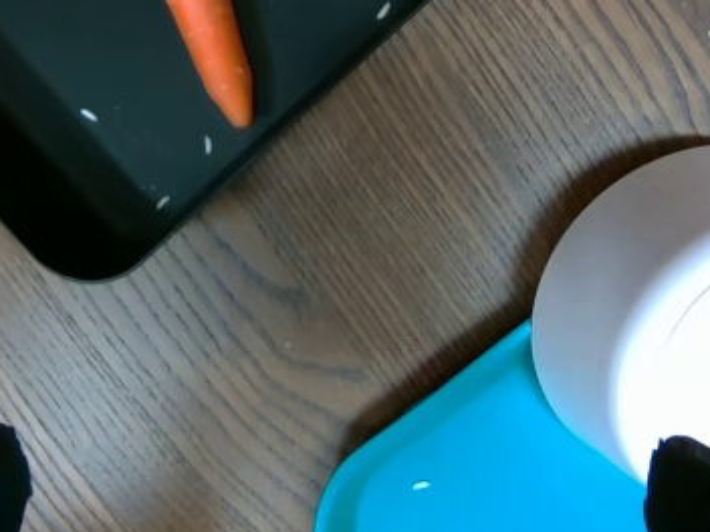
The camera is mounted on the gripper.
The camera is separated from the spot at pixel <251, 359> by 9.9in.
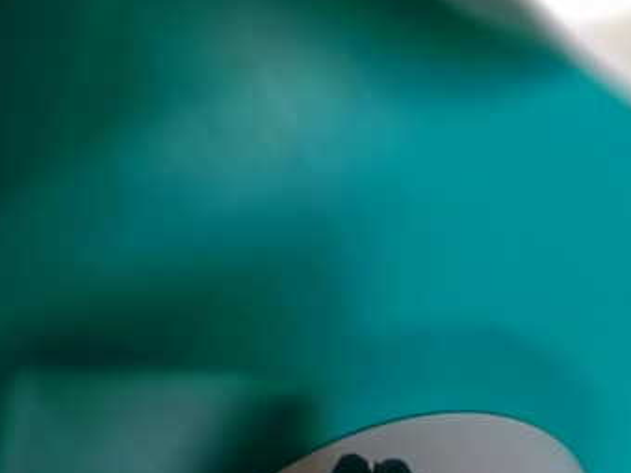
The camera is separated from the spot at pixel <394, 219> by 4.0in.
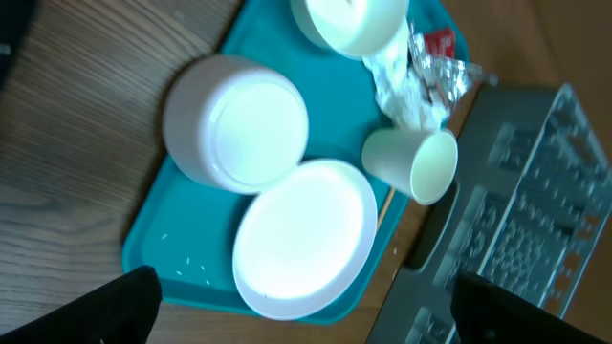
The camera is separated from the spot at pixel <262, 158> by 9.4in.
